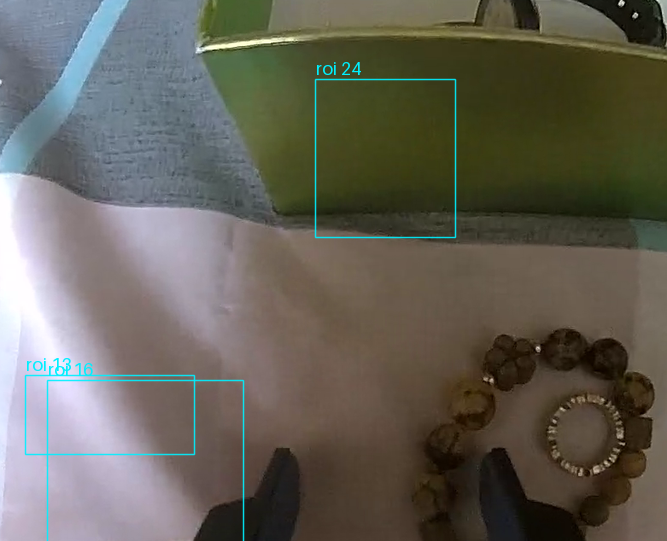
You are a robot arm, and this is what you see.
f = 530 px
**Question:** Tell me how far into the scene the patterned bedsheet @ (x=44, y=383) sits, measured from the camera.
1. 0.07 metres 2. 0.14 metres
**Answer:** 2. 0.14 metres

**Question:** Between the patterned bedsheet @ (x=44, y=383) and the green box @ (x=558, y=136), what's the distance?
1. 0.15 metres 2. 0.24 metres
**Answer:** 1. 0.15 metres

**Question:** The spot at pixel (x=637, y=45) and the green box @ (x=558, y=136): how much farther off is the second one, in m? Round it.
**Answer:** 0.03 metres

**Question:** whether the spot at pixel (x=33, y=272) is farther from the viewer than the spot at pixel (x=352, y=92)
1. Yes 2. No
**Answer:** 1. Yes

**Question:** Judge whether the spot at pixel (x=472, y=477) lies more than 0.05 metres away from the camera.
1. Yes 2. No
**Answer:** 1. Yes

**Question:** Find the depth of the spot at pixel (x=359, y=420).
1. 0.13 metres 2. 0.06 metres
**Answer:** 1. 0.13 metres

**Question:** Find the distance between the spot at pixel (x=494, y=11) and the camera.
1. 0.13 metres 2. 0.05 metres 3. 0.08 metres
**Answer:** 1. 0.13 metres

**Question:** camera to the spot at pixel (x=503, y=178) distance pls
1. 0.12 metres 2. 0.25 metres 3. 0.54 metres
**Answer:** 1. 0.12 metres

